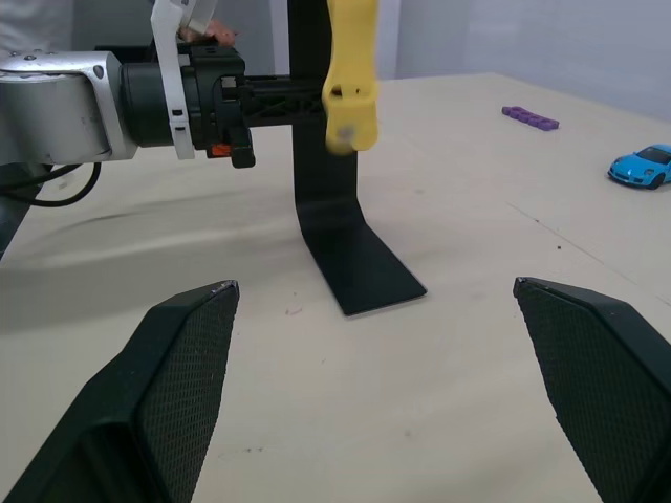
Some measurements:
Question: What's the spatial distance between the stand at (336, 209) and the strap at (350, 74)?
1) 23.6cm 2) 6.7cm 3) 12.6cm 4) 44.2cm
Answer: 3

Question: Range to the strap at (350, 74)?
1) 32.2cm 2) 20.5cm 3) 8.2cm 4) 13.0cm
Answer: 2

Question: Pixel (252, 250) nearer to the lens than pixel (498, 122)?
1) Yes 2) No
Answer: 1

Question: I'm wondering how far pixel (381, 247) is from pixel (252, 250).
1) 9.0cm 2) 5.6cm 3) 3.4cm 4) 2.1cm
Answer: 1

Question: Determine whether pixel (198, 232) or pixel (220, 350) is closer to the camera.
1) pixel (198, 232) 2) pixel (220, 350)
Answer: 2

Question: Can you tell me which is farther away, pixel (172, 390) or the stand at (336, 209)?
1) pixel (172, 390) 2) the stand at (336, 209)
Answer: 2

